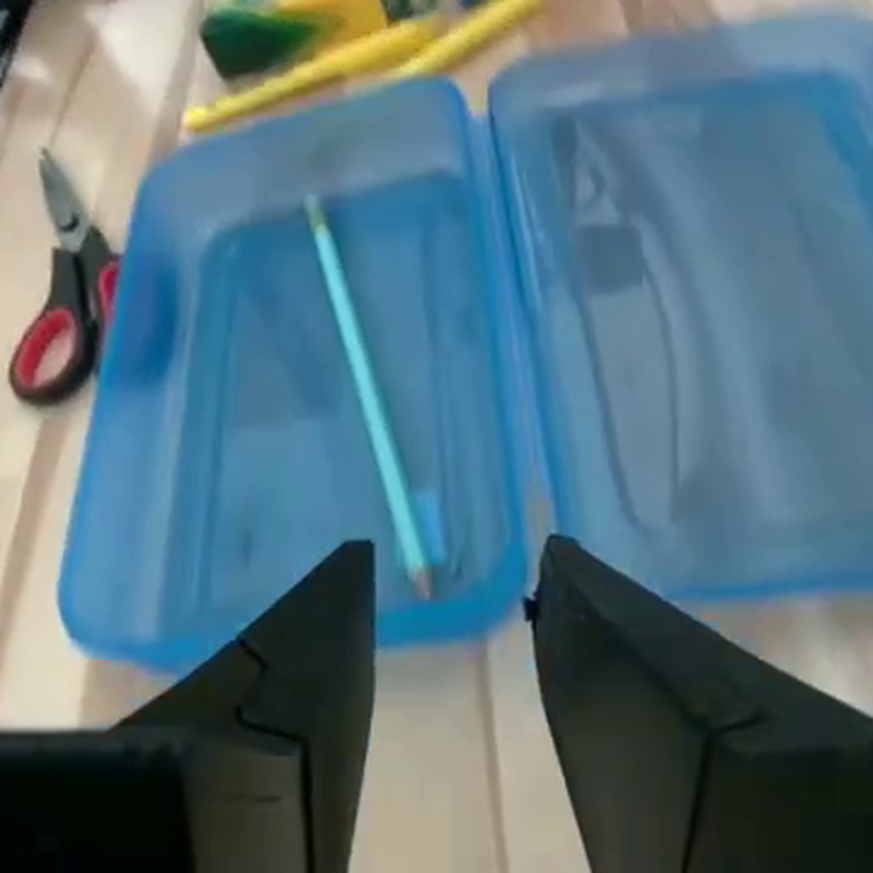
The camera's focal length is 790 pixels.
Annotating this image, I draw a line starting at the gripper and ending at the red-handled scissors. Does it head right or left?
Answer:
left
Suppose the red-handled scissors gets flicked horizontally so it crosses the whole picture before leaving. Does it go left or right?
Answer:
right
